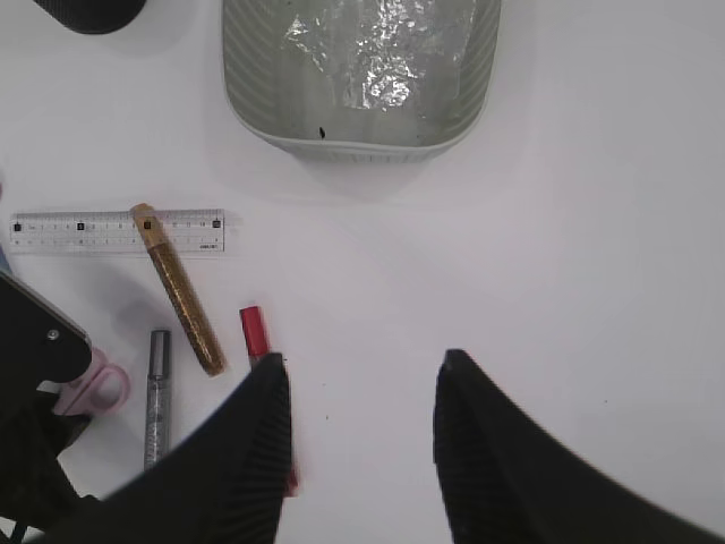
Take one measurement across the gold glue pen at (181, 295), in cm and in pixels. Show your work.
Actual span ≈ 13.0 cm
Edges: (139, 205), (219, 373)
Apparent span = √((219 − 139)² + (373 − 205)²) = 186 px
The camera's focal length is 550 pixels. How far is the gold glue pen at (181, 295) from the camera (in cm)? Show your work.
Depth = focal length × actual span / apparent span = 550 × 13.0 / 186 = 38.4 cm
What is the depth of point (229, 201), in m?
0.399
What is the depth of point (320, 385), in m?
0.389
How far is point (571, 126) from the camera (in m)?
0.392
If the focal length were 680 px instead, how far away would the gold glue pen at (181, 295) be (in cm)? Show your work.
Depth = focal length × actual span / apparent span = 680 × 13.0 / 186 = 47.5 cm
